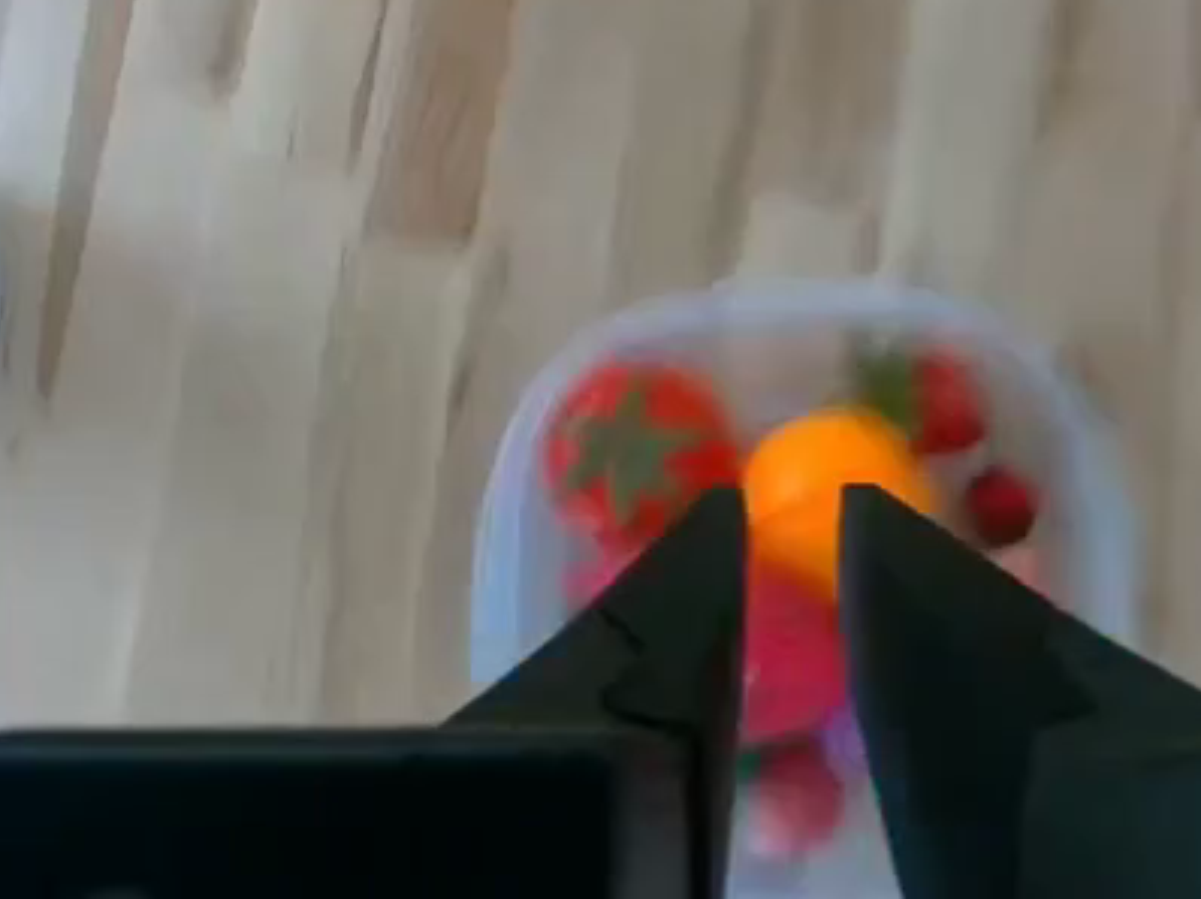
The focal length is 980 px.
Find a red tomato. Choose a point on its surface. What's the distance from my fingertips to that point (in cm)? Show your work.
Where the fingertips would meet: at (810, 538), depth ≈ 11.0 cm
Red tomato: at (641, 451), depth ≈ 25.5 cm
Forward = object depth - fingertip depth = 25.5 - 11.0 = 14.5 cm
Right of the fingertips ≈ -3.0 cm
Down from the fingertips ≈ 0.3 cm
Total distance = √(forward² + right² + down²) = √(14.5² + (-3.0)² + 0.3²) = 14.8 cm
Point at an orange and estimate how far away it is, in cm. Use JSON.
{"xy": [828, 451], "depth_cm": 25.8}
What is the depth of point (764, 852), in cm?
26.9
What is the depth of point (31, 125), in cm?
33.1
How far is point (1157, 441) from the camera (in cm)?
30.0
